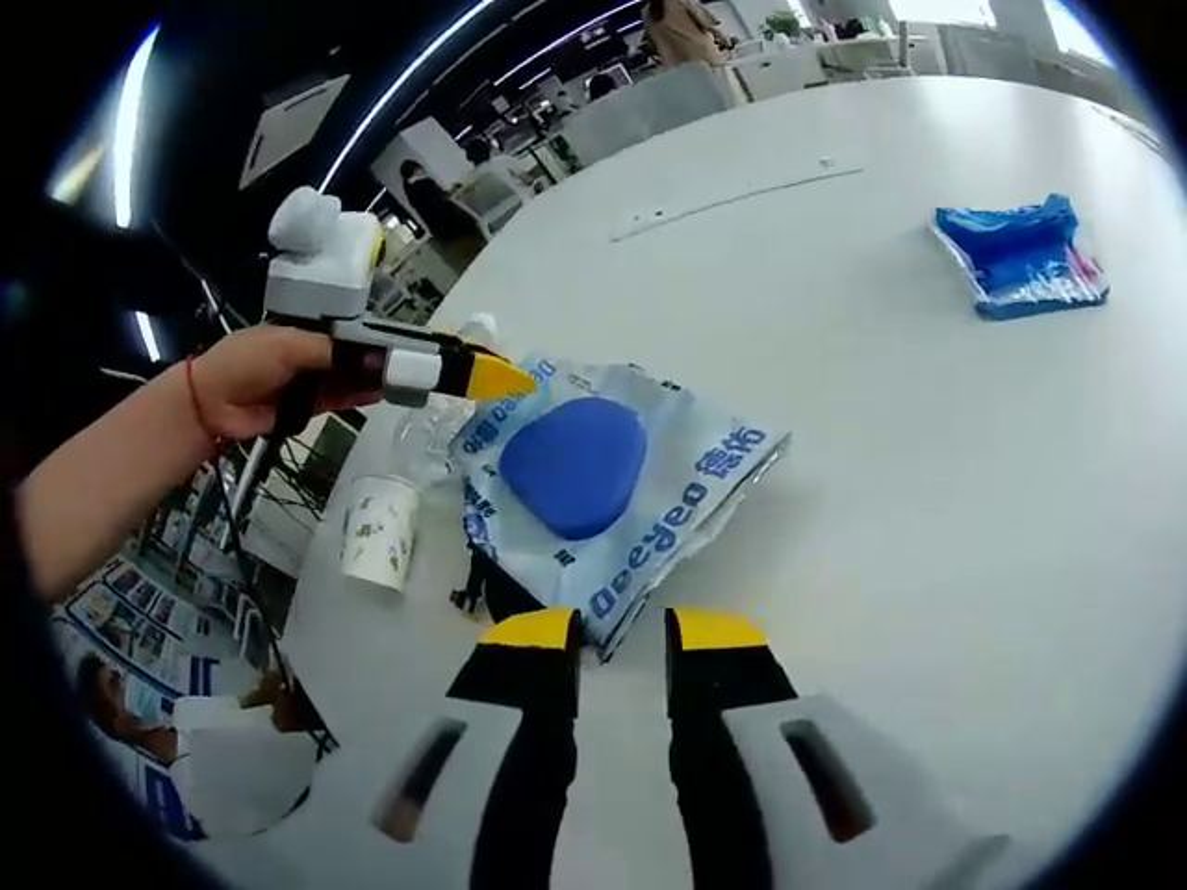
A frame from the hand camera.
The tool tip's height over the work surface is 1.3 inches.
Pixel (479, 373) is 2.7 inches above the work surface.
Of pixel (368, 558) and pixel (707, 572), pixel (707, 572) is lower.
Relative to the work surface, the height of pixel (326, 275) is 6.9 inches.
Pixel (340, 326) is 5.9 inches above the work surface.
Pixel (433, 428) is 1.5 inches above the work surface.
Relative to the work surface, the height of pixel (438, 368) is 3.5 inches.
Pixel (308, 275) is 7.3 inches above the work surface.
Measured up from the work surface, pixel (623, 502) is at 1.3 inches.
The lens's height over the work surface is 6.1 inches.
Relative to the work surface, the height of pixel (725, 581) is 0.0 inches.
